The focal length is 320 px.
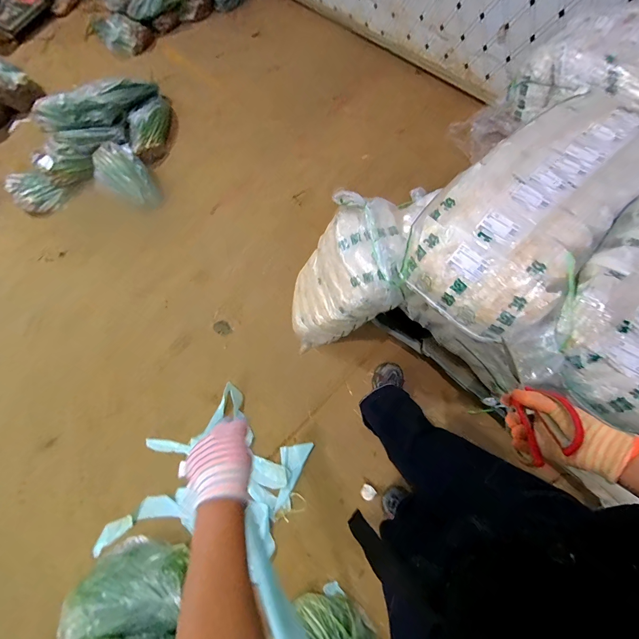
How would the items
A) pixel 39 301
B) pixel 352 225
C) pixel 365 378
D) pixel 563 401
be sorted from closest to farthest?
pixel 563 401 → pixel 352 225 → pixel 365 378 → pixel 39 301

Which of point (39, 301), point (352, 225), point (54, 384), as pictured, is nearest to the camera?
point (352, 225)

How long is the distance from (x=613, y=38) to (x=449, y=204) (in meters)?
0.661

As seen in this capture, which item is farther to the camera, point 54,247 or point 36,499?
point 54,247

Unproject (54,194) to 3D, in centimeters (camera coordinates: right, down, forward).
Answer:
(-145.5, -68.5, 174.3)

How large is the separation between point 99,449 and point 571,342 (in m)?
1.700

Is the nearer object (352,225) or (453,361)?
(352,225)

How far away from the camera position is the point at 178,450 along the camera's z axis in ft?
4.183

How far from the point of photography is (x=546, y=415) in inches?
16.68

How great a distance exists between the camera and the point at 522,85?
2.956 feet

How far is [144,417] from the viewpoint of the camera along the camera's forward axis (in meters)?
1.410

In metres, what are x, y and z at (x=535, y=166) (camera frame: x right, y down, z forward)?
(0.478, -0.339, 0.703)

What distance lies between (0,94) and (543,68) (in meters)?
2.724

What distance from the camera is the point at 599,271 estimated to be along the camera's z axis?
58.9 centimetres

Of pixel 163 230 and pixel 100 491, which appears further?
pixel 163 230

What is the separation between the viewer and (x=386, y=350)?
125.7 centimetres

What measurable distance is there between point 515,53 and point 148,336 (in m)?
2.100

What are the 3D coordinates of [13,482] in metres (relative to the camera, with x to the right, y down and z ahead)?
(-1.286, 0.685, 1.337)

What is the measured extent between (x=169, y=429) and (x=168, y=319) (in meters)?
0.510

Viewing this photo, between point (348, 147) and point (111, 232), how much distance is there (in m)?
1.315

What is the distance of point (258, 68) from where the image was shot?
2.088 metres

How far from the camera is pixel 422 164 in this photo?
1.697 meters

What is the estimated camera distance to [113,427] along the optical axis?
54.92 inches
